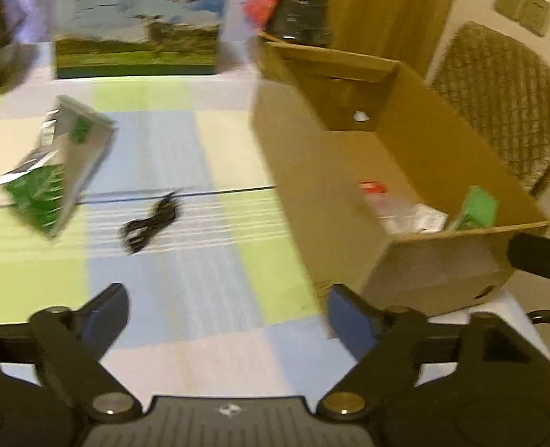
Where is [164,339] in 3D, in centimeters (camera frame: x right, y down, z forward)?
(-8.7, 9.4, 30.0)

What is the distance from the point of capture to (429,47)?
991mm

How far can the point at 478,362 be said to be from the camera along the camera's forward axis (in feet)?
0.247

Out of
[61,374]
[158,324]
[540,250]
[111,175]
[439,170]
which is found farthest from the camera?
[439,170]

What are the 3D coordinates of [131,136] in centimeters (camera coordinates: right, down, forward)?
(-18.2, -11.0, 47.0)

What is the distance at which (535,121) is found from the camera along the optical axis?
71.1cm

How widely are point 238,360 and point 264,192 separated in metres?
0.213

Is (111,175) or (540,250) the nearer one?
(540,250)

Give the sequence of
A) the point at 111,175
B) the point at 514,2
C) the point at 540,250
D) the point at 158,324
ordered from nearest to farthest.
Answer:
the point at 540,250, the point at 158,324, the point at 111,175, the point at 514,2

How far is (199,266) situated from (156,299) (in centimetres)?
5.6

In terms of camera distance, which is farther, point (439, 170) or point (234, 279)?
point (439, 170)

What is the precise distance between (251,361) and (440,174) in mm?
336

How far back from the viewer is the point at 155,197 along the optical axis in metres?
0.409

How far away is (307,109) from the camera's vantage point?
1.164 feet

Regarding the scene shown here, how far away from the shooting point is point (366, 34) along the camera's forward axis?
2.900ft

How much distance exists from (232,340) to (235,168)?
22.9 centimetres

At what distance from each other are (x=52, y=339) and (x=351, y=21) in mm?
946

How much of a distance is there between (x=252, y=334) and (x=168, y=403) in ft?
0.886

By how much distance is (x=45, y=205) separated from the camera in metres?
0.334

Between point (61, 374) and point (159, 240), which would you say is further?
point (159, 240)

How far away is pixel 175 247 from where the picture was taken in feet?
1.214

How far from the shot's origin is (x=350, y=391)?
0.224ft

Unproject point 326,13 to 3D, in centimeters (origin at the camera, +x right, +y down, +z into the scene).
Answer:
(9.4, -34.5, 58.7)
